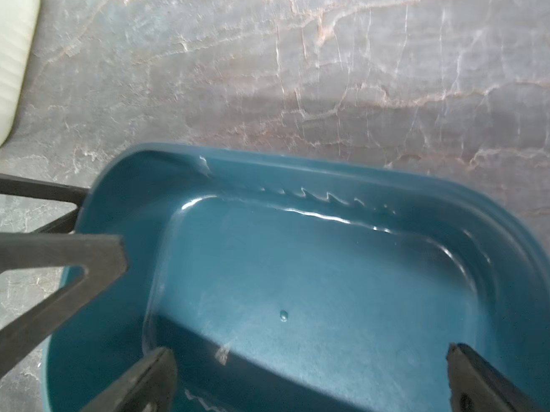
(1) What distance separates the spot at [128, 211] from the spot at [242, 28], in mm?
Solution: Approx. 168 mm.
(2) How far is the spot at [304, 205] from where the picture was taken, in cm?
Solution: Approx. 18.5 cm.
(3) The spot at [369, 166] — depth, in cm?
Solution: Approx. 17.9 cm.
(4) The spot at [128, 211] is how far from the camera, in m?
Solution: Approx. 0.208 m.
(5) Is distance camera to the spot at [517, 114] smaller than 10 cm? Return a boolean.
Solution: False
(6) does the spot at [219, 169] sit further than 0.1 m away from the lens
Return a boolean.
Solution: True
